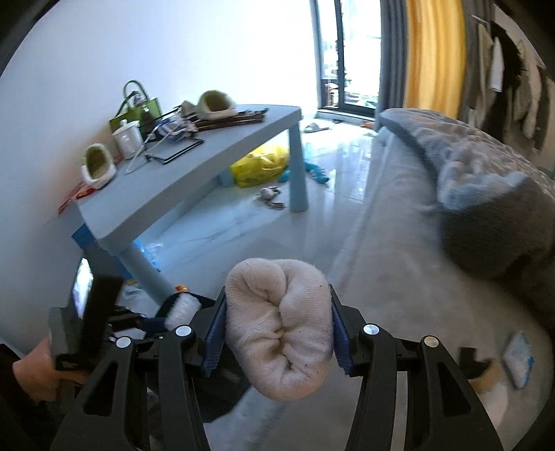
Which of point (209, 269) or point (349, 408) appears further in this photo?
point (209, 269)

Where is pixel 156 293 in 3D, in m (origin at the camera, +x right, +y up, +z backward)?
(-0.279, -0.136, -0.427)

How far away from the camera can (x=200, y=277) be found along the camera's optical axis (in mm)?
758

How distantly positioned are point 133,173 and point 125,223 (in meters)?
0.21

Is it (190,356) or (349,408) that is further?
(349,408)

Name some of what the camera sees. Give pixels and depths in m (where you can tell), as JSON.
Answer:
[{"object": "grey blanket", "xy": [496, 208]}, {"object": "pale blue table", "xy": [194, 167], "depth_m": 0.398}, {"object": "rolled white sock", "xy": [281, 326], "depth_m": 0.095}, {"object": "tissue pack", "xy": [519, 357]}, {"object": "bubble wrap", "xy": [182, 307], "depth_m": 0.260}]

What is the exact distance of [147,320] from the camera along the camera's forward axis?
219 millimetres

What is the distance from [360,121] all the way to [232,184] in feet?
4.74

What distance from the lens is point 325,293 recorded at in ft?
0.32

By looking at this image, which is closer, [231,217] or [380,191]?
[380,191]

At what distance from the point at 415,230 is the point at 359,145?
4.640ft

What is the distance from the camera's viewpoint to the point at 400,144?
468 mm

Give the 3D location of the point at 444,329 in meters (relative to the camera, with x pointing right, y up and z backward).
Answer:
(0.168, -0.095, -0.148)

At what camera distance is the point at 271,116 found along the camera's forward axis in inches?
23.06

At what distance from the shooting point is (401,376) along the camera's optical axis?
13.1cm

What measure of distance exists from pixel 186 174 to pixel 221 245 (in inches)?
19.89

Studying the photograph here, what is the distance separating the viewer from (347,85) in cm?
168.7

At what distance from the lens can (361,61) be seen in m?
1.40
